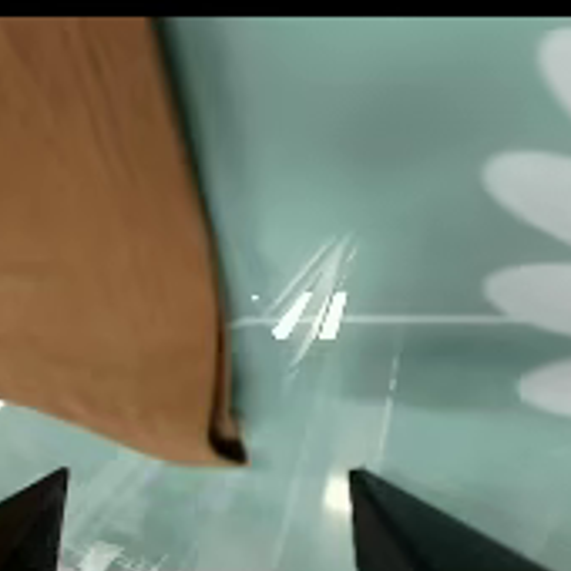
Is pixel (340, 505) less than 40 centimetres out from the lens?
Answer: yes
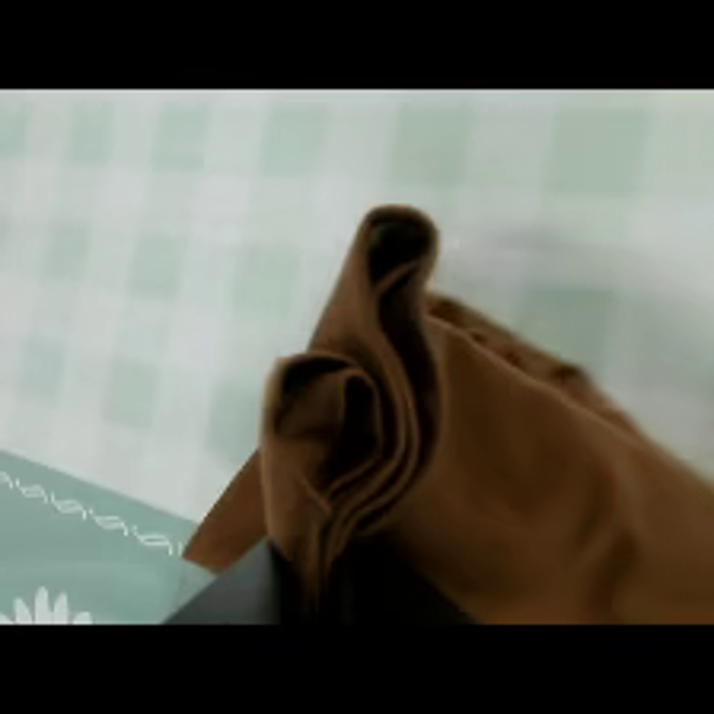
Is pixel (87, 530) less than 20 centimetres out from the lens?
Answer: no
